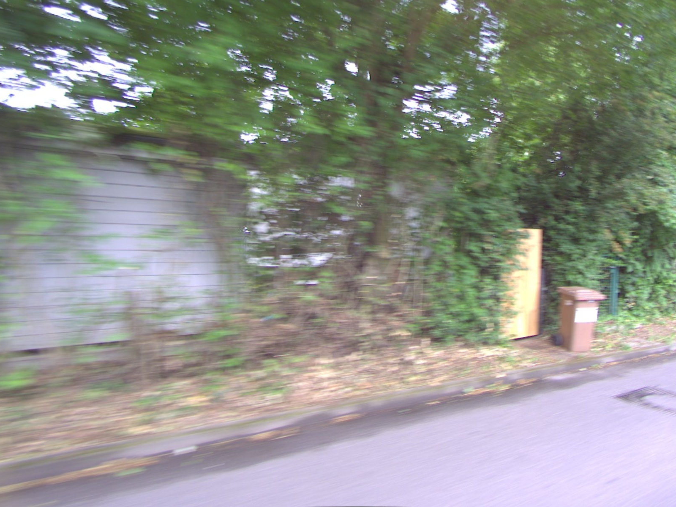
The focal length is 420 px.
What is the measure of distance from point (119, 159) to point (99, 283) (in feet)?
4.15

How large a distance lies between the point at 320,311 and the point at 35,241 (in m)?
2.84

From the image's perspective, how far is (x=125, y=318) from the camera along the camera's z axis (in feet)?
12.2

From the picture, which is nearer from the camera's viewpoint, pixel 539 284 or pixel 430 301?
pixel 430 301

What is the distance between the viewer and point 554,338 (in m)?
6.32

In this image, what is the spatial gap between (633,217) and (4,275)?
9.43 meters

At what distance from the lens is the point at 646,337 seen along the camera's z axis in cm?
699

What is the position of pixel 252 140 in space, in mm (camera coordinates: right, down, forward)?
(-868, -1113, 4335)

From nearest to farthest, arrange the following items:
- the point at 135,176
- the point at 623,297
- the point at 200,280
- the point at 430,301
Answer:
1. the point at 135,176
2. the point at 200,280
3. the point at 430,301
4. the point at 623,297

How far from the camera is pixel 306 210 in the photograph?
4541mm

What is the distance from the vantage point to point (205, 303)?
14.0ft

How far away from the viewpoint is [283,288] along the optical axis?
4529 millimetres

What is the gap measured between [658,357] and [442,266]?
3.72 m

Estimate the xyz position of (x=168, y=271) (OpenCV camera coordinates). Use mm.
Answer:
(-1725, 182, 4355)

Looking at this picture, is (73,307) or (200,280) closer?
(73,307)

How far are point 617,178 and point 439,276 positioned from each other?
334 cm

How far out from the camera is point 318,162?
516 centimetres

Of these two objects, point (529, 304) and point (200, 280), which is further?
point (529, 304)

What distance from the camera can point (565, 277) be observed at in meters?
6.75

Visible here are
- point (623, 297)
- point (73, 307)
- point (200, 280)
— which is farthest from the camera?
point (623, 297)

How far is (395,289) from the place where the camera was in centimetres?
646

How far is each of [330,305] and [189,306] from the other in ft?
5.98

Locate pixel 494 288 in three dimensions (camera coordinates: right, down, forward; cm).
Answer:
(229, 49, 598)
